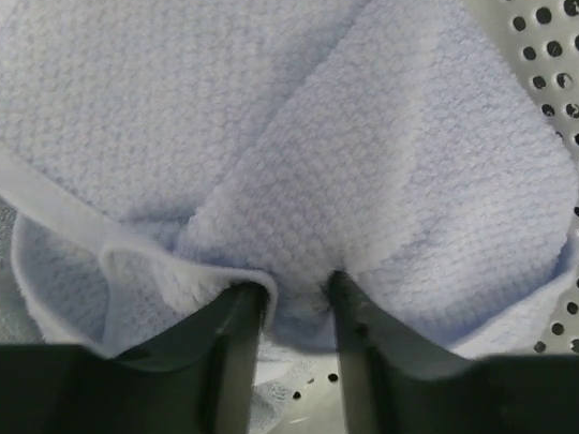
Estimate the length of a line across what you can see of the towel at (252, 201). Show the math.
Actual span ~ 19.2 cm
Edges: (6, 201), (575, 201)
Span in the image = 575 - 6 = 569 px
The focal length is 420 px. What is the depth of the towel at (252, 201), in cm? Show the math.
Distance = focal length * actual span / span in the image = 420 * 19.2 / 569 = 14.2 cm
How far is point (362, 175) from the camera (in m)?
0.137
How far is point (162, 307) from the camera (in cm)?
14.1
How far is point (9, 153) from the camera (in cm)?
12.8
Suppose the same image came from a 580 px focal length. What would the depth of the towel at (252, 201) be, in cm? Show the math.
Distance = focal length * actual span / span in the image = 580 * 19.2 / 569 = 19.6 cm
